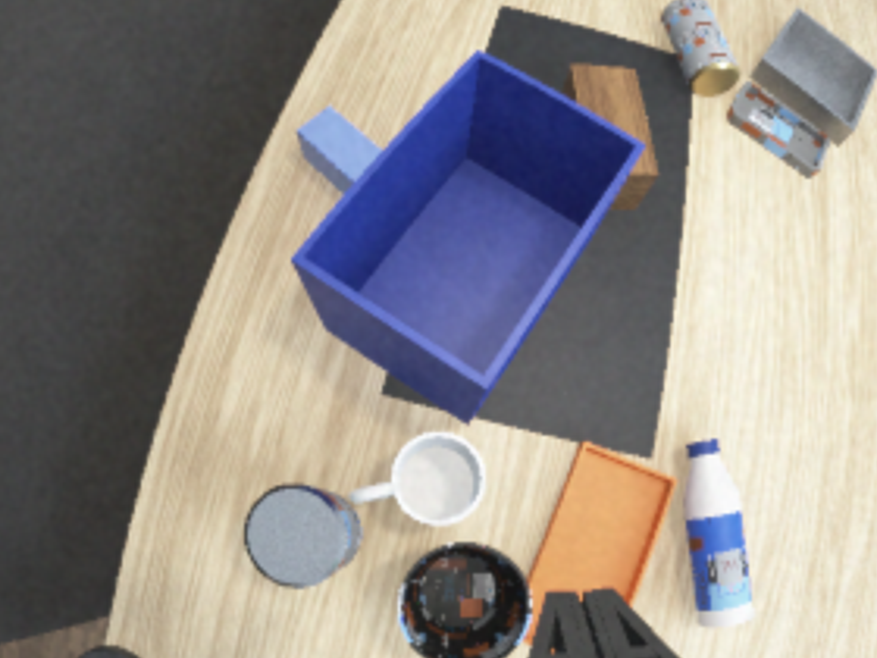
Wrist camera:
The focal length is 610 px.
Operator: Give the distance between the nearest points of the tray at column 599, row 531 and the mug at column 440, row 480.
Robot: 0.07 metres
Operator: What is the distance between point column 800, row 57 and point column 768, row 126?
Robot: 0.17 metres
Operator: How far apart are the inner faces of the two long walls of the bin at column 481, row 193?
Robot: 0.14 metres
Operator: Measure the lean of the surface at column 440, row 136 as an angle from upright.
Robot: 0 degrees
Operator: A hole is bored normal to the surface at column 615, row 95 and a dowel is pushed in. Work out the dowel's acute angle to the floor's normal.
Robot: 0 degrees
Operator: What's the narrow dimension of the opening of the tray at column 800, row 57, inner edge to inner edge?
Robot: 0.13 metres
